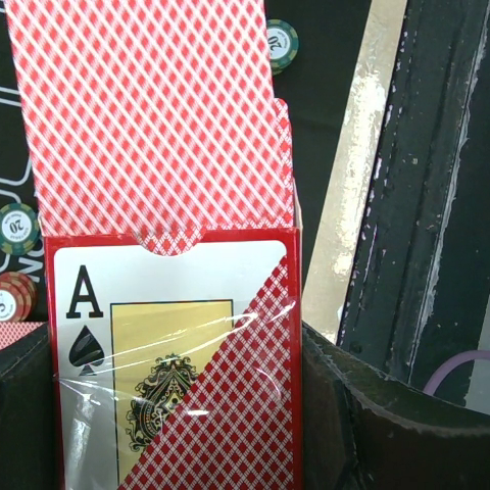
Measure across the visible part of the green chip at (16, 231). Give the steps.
True span ~ 4.3 cm
Endpoints: (16, 203), (16, 254)
Span in pixels = 254 - 203 = 51 px
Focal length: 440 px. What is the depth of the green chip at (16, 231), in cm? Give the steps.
Depth = focal length * true span / span in pixels = 440 * 4.3 / 51 = 37.1 cm
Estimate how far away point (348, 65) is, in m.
0.370
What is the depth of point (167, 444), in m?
0.107
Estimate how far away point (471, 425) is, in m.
0.061
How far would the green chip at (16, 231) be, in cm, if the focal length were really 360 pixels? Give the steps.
Depth = focal length * true span / span in pixels = 360 * 4.3 / 51 = 30.4 cm
